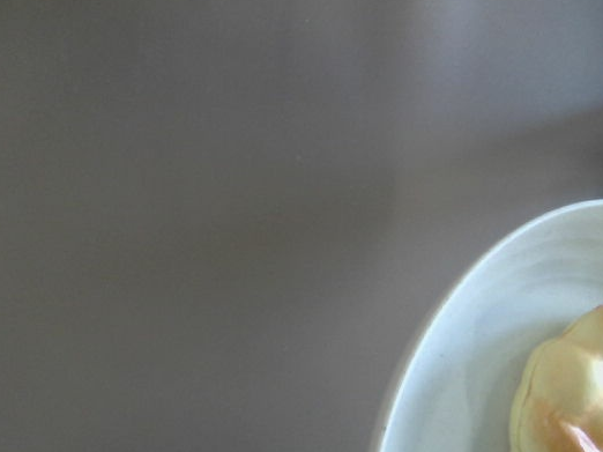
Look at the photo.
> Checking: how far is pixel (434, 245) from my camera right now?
33.7 centimetres
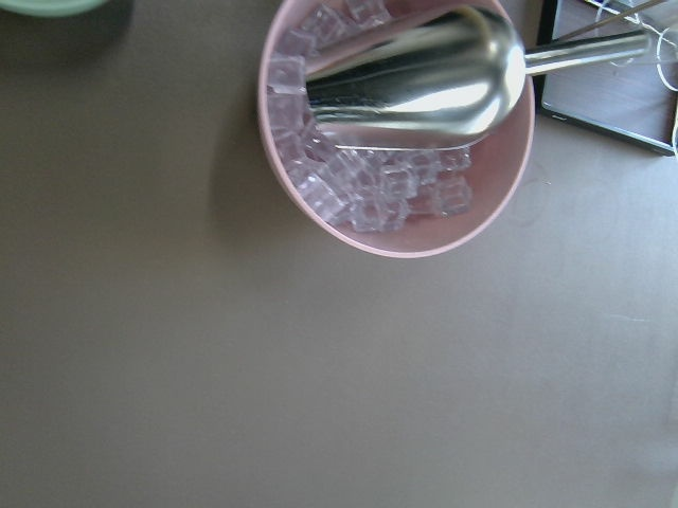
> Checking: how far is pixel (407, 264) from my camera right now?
43.5 centimetres
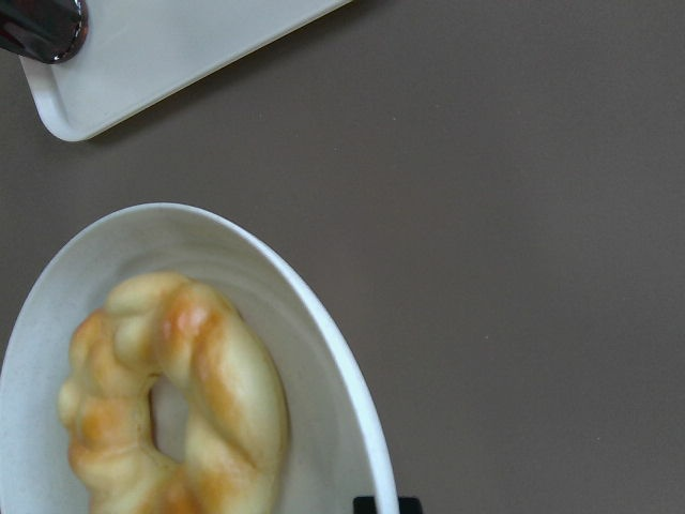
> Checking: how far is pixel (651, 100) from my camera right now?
26.5 centimetres
